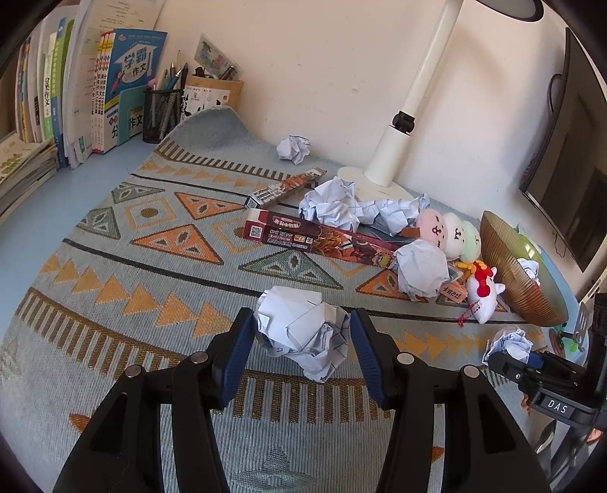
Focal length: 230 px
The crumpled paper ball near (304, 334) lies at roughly 0.105 m from the camera.
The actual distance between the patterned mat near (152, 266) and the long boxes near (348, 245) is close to 0.170 m.
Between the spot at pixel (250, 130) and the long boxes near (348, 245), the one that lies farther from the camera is the spot at pixel (250, 130).
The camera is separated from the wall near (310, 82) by 0.319 m.
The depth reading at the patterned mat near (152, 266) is 0.152 m.
